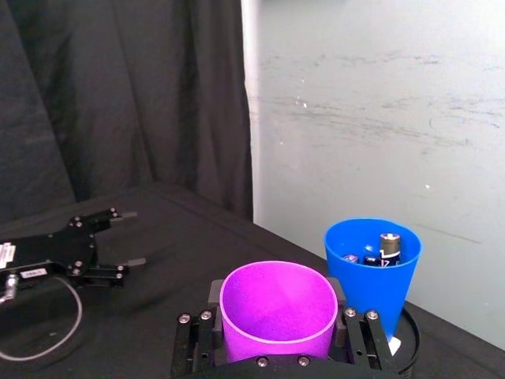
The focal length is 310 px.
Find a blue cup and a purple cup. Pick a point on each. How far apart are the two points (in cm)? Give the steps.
Blue cup: at (377, 288), depth ≈ 19.2 cm
Purple cup: at (279, 305), depth ≈ 16.5 cm
Difference across the image ≈ 6.3 cm
Depth difference = 19.2 − 16.5 = 2.7 cm
Total distance = √(difference across the image² + depth difference²) = √(6.3² + 2.7²) = 6.9 cm
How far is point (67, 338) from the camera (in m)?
0.337
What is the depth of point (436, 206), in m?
0.623
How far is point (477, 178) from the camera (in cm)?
55.4
